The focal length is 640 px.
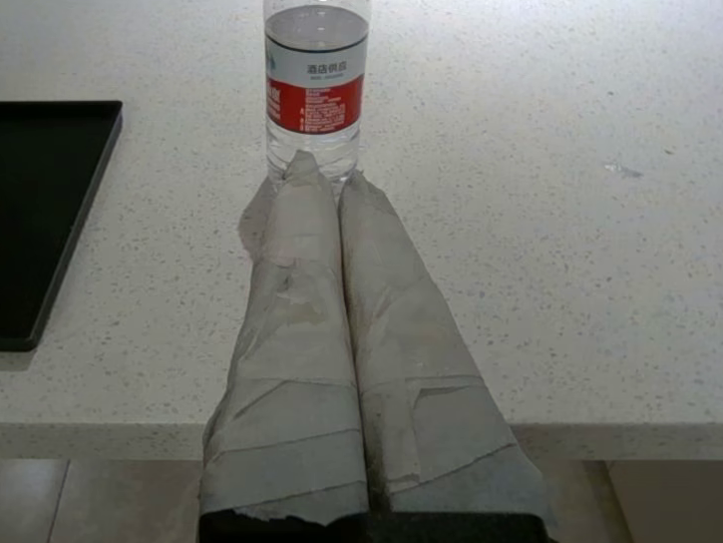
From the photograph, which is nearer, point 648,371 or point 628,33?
point 648,371

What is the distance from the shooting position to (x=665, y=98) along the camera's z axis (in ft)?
1.817

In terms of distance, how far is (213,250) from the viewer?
1.317ft

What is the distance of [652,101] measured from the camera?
0.550 metres

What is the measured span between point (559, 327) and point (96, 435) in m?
0.259

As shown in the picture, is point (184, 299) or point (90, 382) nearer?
point (90, 382)

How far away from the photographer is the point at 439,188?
0.456 m

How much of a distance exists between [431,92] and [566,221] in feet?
0.567

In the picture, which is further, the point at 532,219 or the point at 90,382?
the point at 532,219

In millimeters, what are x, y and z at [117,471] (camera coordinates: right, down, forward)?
(-431, 355, 1103)

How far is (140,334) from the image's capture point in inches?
13.85

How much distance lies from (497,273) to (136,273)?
22.1 cm

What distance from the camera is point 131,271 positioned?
384 millimetres

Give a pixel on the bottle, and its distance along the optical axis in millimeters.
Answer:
(316, 71), 367 millimeters

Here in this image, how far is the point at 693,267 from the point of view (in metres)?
0.420

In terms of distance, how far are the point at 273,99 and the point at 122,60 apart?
0.256 metres

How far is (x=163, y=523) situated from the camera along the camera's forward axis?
1036mm

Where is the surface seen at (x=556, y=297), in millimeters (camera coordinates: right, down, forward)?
(114, 15, 393)
